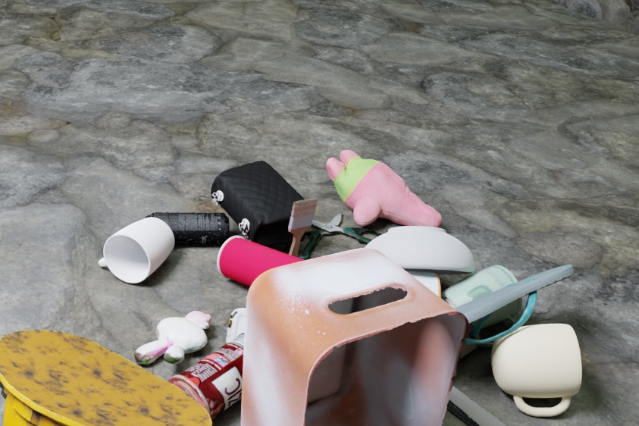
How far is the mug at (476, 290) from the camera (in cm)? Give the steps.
Endpoints: (444, 299), (517, 280)
Actual size ≈ 11.2 cm
Apparent size = sqrt((517 - 444)^2 + (299 - 280)^2) = 75 px
Focal length ≈ 700 px
Distance from the camera = focal length * actual size / apparent size = 700 * 11.2 / 75 = 104.5 cm
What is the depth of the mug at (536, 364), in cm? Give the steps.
Endpoints: (537, 324), (536, 417)
Actual size ≈ 12.3 cm
Apparent size = sqrt((537 - 536)^2 + (417 - 324)^2) = 93 px
Distance from the camera = focal length * actual size / apparent size = 700 * 12.3 / 93 = 92.6 cm
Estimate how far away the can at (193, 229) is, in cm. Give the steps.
Endpoints: (147, 216), (227, 216)
Actual size ≈ 13.3 cm
Apparent size = 227 - 147 = 80 px
Distance from the camera = focal length * actual size / apparent size = 700 * 13.3 / 80 = 116.4 cm
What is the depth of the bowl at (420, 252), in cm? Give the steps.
Endpoints: (365, 246), (472, 253)
Actual size ≈ 16.4 cm
Apparent size = sqrt((472 - 365)^2 + (253 - 246)^2) = 107 px
Distance from the camera = focal length * actual size / apparent size = 700 * 16.4 / 107 = 107.3 cm
